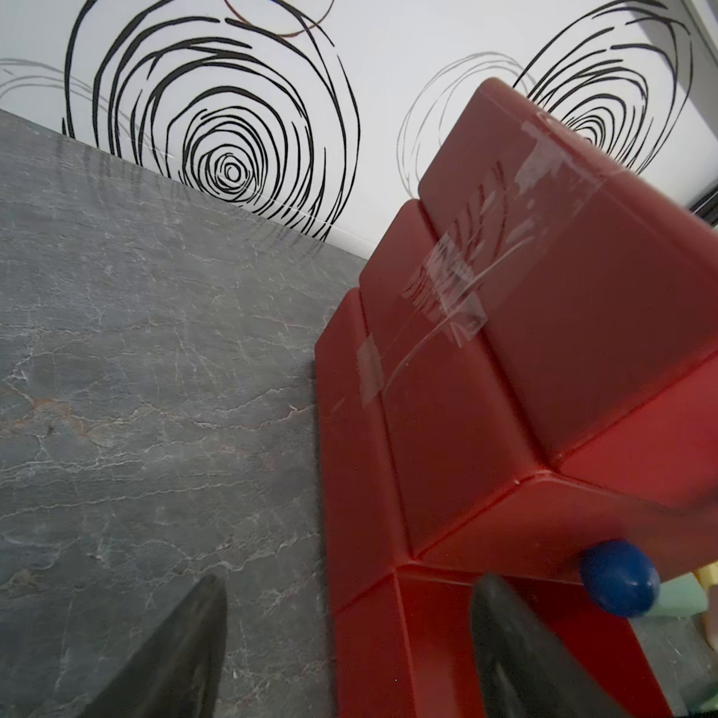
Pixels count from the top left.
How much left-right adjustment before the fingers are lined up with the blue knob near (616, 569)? 0.118 metres right.
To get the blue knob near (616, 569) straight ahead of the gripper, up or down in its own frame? Down.
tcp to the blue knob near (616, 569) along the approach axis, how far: 0.056 metres.
